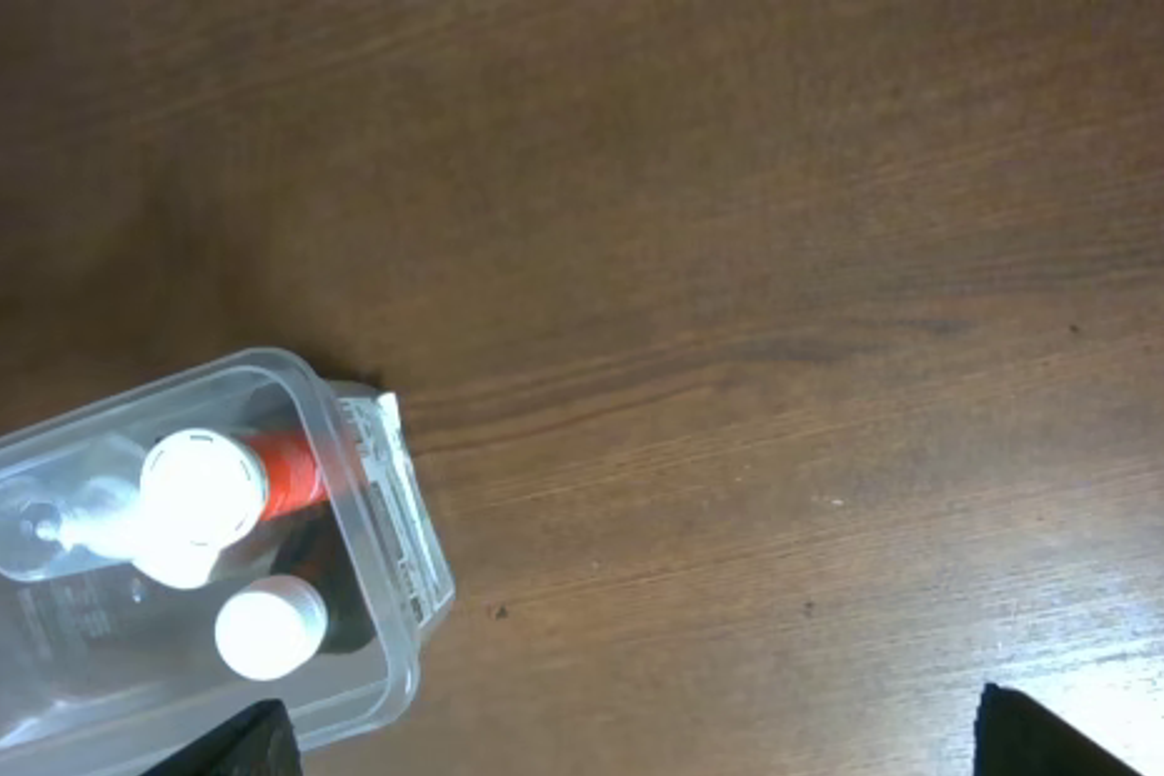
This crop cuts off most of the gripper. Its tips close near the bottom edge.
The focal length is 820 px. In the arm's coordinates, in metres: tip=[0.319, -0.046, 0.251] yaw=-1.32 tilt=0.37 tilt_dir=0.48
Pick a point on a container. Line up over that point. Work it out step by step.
Container: pixel (18, 672)
Where the gripper would land: (658, 487)
Offset right in the image ~ -0.310 m
Offset up in the image ~ -0.098 m
Image right, in the arm's axes = (cos(yaw), sin(yaw)) = (cos(-1.32), sin(-1.32)) = (0.248, -0.969)
Image up, in the arm's axes = (-sin(yaw), cos(yaw)) = (0.969, 0.248)
Move = offset right * image right + offset up * image up = -0.310 * (0.248, -0.969) + (-0.098) * (0.969, 0.248) = (-0.172, 0.276) m
Goal = tip + move = (0.319, -0.046) + (-0.172, 0.276) = (0.147, 0.230) m
Distance to move = sqrt((-0.172)**2 + 0.276**2) = 0.325 m
Lined up already (within 0.02 m)? 0.325 >= 0.02, so no
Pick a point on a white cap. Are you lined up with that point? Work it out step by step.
White cap: pixel (274, 614)
Where the gripper would land: (658, 487)
Offset right in the image ~ -0.117 m
Offset up in the image ~ -0.030 m
Image right, in the arm's axes = (cos(yaw), sin(yaw)) = (cos(-1.32), sin(-1.32)) = (0.248, -0.969)
Image up, in the arm's axes = (-sin(yaw), cos(yaw)) = (0.969, 0.248)
Move = offset right * image right + offset up * image up = -0.117 * (0.248, -0.969) + (-0.030) * (0.969, 0.248) = (-0.058, 0.106) m
Goal = tip + move = (0.319, -0.046) + (-0.058, 0.106) = (0.261, 0.060) m
Distance to move = sqrt((-0.058)**2 + 0.106**2) = 0.121 m
Lined up (within 0.02 m)? 0.121 >= 0.02, so no
